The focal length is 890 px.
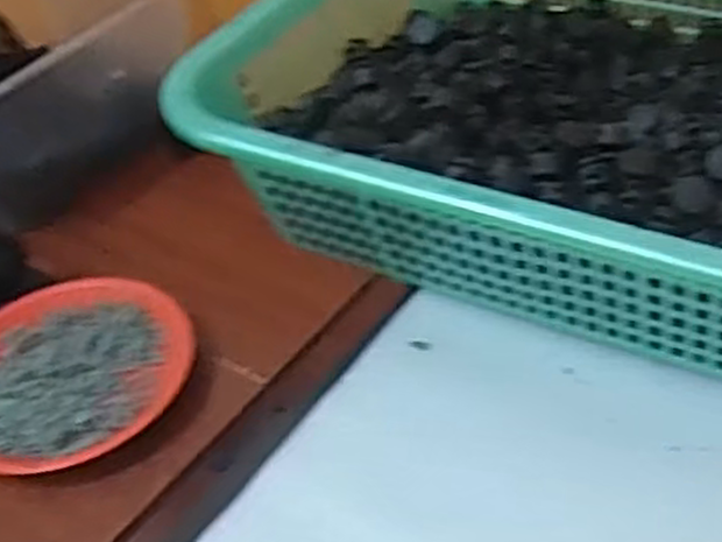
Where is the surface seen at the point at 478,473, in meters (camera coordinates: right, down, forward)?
(0.052, 0.092, 0.394)

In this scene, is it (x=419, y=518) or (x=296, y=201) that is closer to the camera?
(x=419, y=518)

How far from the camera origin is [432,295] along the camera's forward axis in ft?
1.543

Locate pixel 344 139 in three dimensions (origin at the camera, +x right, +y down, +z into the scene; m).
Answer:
(-0.006, -0.065, 0.474)

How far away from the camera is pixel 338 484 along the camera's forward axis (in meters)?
0.402

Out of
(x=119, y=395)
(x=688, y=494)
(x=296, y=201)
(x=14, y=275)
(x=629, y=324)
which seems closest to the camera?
(x=688, y=494)

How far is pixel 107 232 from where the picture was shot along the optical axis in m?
0.894

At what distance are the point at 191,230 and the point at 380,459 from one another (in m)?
0.524

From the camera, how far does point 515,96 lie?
0.482m

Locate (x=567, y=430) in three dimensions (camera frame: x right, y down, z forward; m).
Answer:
(0.095, 0.074, 0.400)

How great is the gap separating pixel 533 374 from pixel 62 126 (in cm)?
63.5

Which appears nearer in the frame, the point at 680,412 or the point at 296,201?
the point at 680,412

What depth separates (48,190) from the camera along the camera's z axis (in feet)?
3.057

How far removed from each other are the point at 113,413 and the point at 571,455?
45.4 cm

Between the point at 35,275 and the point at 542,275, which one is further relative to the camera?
the point at 35,275

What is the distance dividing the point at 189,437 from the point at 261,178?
31.4 centimetres

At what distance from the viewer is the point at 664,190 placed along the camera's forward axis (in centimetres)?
38.3

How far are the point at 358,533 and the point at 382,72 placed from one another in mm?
260

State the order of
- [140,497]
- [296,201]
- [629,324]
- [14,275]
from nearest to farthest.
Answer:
[629,324]
[296,201]
[140,497]
[14,275]

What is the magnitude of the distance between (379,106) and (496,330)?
0.130 meters

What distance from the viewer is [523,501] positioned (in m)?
0.381

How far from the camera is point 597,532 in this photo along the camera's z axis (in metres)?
0.364

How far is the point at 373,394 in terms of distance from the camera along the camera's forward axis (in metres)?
0.433
